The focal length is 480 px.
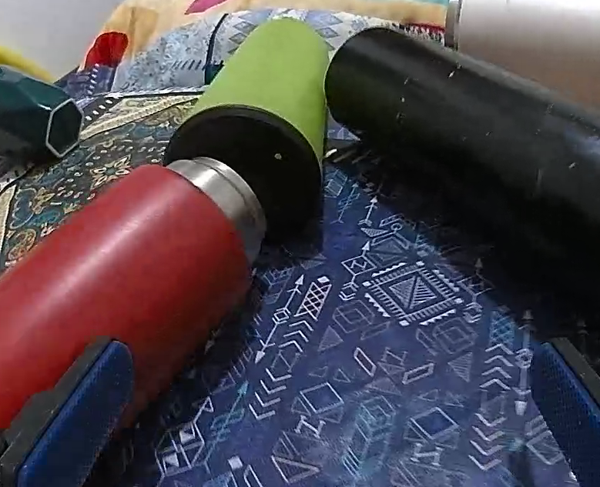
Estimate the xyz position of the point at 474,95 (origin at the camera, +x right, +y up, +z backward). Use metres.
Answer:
(0.064, 0.054, -0.160)

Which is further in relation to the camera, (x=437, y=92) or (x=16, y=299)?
(x=437, y=92)

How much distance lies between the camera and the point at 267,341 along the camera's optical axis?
0.162 metres

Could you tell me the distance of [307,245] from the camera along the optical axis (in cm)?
19.8

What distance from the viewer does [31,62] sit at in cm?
123.7

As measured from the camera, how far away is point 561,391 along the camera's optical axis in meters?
0.090

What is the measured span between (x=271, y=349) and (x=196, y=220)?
0.051 m

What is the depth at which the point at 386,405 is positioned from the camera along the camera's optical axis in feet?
0.447

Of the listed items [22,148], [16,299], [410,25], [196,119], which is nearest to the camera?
[16,299]

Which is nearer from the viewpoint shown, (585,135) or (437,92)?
(585,135)

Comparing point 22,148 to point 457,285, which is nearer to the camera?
point 457,285

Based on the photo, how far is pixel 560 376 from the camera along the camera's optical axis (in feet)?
0.300

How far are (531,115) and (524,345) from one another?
0.252 ft

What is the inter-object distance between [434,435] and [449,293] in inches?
2.27

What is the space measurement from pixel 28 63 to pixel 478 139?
4.823ft

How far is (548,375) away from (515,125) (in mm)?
85

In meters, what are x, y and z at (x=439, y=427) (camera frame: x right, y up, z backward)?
(0.040, -0.054, -0.128)

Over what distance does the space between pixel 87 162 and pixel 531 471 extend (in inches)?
12.18

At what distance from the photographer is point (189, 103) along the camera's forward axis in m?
0.354

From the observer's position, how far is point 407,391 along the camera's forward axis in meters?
0.139

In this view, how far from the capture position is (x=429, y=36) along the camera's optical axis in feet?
1.557

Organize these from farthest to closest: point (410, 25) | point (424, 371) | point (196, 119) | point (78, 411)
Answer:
point (410, 25)
point (196, 119)
point (424, 371)
point (78, 411)

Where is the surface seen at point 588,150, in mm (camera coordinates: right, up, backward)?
(86, 27, -122)
